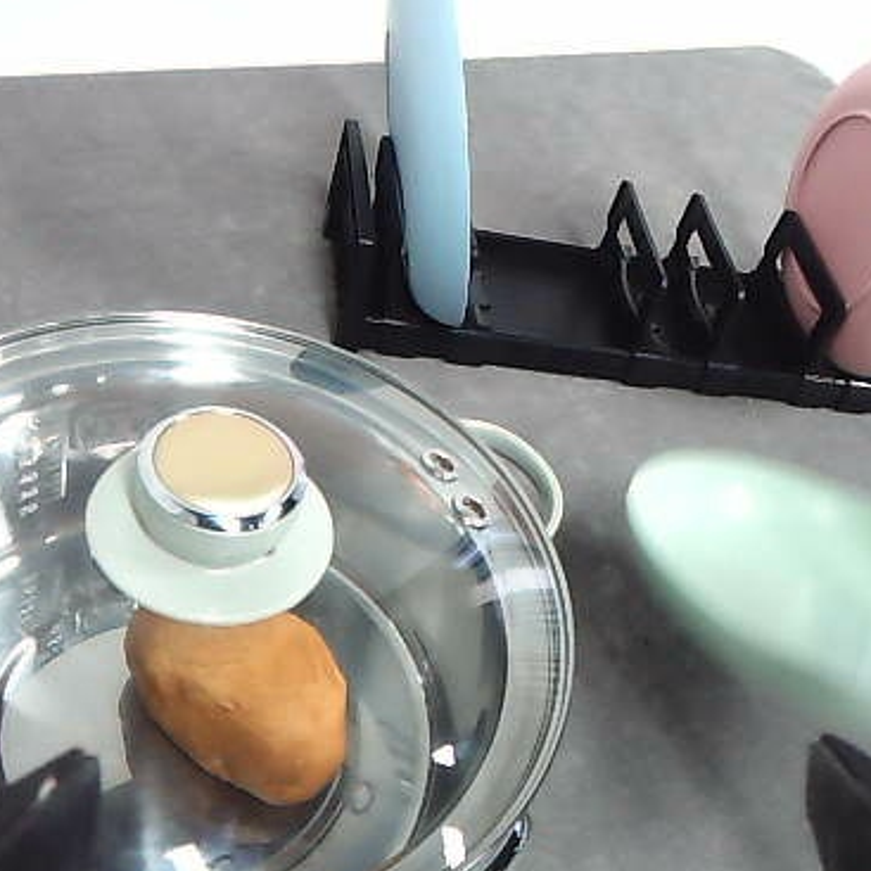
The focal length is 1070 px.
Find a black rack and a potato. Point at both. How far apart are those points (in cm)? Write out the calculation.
Black rack: at (620, 312), depth ≈ 72.3 cm
Potato: at (245, 696), depth ≈ 36.3 cm
Offset across the image ≈ 26.4 cm
Depth offset = 72.3 - 36.3 = 36.0 cm
Total distance = √(offset across the image² + depth offset²) = √(26.4² + 36.0²) = 44.6 cm
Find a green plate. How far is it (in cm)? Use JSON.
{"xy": [843, 608], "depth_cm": 46.3}
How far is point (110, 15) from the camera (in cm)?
73.5
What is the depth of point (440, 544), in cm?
42.1
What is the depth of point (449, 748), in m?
0.43
